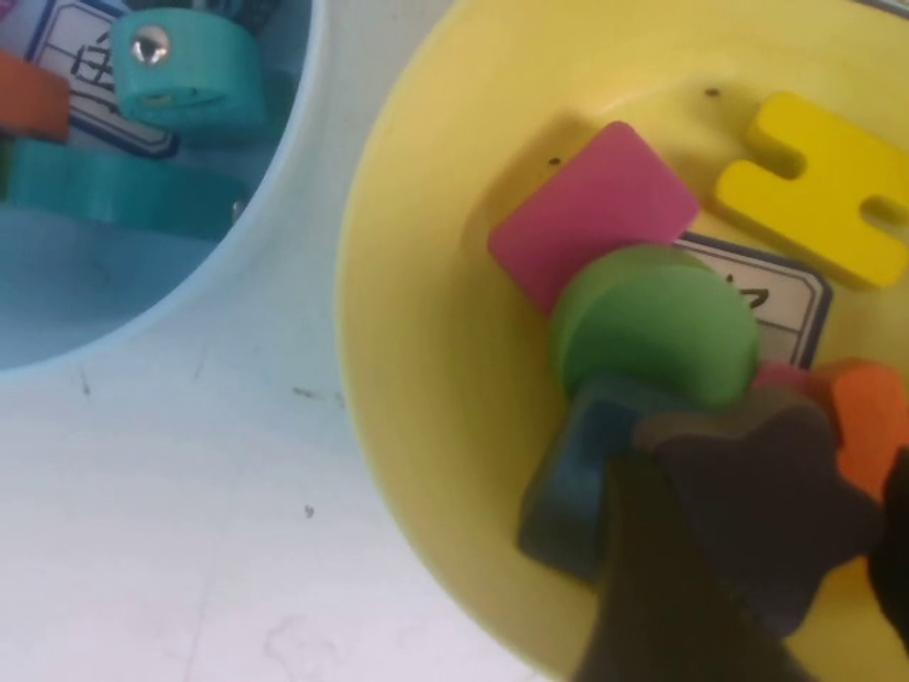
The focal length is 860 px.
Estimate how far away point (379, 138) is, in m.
0.128
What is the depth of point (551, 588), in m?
0.139
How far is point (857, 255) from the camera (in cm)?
14.7
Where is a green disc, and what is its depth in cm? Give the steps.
Position in the image: (654, 327)
Edges: (551, 315), (758, 331)
Size in pixels = √((758 − 551)² + (331 − 315)²) = 208 px
True size ≈ 3.4 cm
Depth = focal length × true size / size in pixels = 860 × 3.4 / 208 = 14.1 cm
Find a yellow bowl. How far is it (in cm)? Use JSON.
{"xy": [426, 426], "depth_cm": 15.0}
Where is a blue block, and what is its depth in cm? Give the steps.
Position in the image: (583, 469)
Edges: (546, 564), (636, 383)
Size in pixels = √((636 − 546)² + (564 − 383)²) = 202 px
True size ≈ 3.3 cm
Depth = focal length × true size / size in pixels = 860 × 3.3 / 202 = 14.0 cm
